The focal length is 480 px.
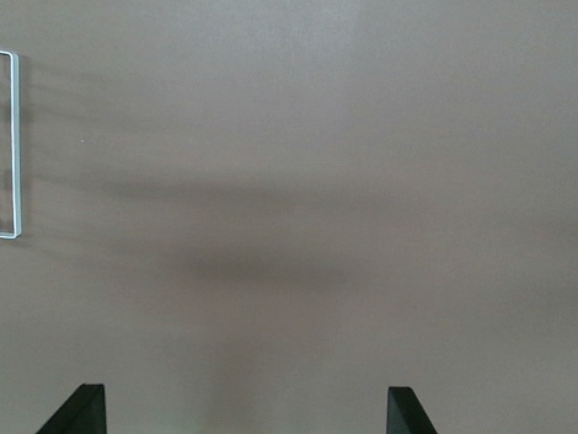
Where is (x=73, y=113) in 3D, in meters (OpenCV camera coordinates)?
(-0.258, -0.124, 0.562)

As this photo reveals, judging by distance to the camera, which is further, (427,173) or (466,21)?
(427,173)

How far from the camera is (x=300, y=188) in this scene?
23.43 inches

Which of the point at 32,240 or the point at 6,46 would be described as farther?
the point at 32,240

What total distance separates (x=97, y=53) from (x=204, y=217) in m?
0.229

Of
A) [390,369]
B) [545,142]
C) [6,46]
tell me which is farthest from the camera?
[390,369]

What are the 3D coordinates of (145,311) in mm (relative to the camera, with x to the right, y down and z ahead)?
(-194, 128, 641)

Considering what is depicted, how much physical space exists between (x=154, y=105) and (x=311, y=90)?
7.38 inches

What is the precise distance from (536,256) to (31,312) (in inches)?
26.77

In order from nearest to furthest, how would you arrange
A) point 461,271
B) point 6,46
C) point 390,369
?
1. point 6,46
2. point 461,271
3. point 390,369

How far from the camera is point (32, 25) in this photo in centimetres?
53.2

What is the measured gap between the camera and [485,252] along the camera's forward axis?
24.63 inches

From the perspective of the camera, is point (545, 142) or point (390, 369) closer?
point (545, 142)

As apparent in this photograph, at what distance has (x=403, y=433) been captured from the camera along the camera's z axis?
12.9cm

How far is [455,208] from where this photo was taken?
60.7cm

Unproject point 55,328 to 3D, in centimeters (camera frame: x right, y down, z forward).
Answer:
(-32.0, 15.4, 64.5)

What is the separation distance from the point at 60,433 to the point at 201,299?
524 millimetres

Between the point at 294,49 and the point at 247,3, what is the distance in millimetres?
73

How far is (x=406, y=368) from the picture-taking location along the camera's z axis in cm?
67.4

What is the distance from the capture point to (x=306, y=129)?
574 millimetres

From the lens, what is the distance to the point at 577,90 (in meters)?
0.568

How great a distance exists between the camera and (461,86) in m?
0.563

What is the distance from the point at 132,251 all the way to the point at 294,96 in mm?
286
